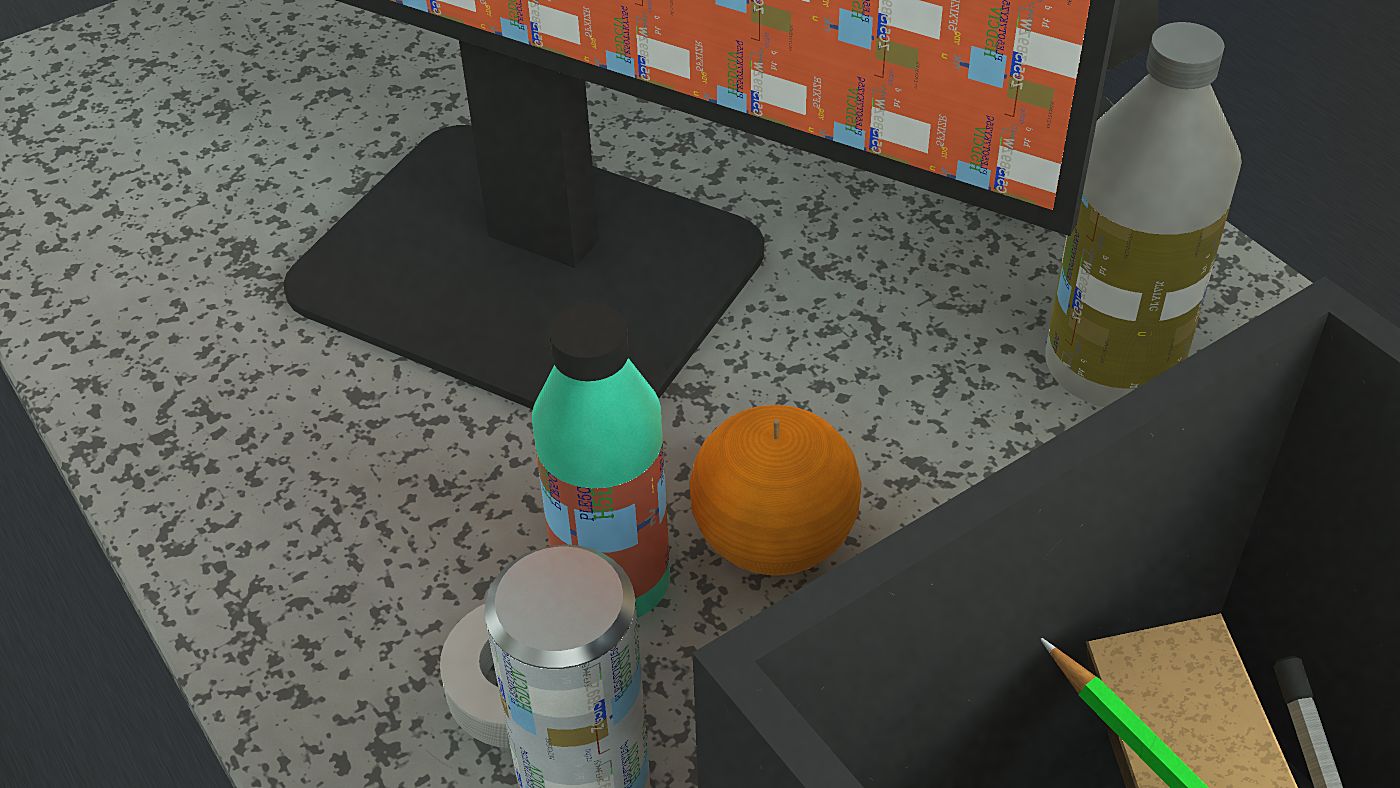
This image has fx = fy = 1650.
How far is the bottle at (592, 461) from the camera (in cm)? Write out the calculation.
Actual span: about 5.1 cm
Opposite edges: (538, 465), (663, 456)
Span in the image = sqrt((663 - 538)^2 + (465 - 456)^2) = 125 px
Distance from the camera = focal length * actual span / span in the image = 1650 * 5.1 / 125 = 67.3 cm
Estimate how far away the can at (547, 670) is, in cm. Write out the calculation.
Actual span: about 5.1 cm
Opposite edges: (496, 675), (640, 663)
Span in the image = sqrt((640 - 496)^2 + (675 - 663)^2) = 144 px
Distance from the camera = focal length * actual span / span in the image = 1650 * 5.1 / 144 = 58.4 cm
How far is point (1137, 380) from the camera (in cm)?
80.0
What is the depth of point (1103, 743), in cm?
68.5
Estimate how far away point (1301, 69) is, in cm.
228.4
